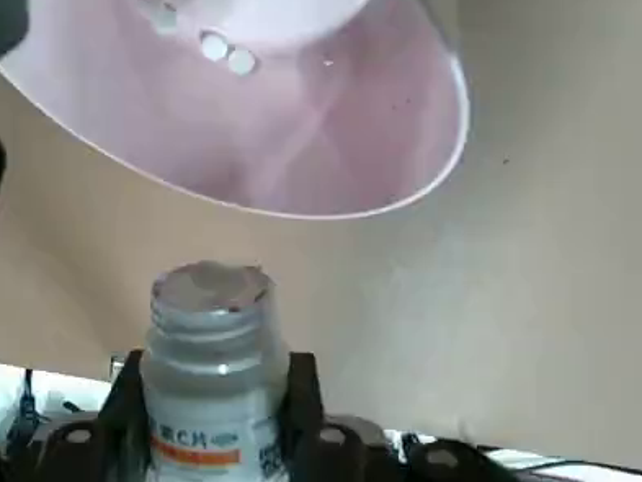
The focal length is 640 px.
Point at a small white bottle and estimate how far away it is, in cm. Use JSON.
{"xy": [216, 355], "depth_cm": 11.9}
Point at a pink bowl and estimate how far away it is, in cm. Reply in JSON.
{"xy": [347, 120], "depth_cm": 17.8}
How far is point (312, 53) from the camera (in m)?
0.187
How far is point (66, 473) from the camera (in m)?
0.098
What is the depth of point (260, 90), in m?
0.196
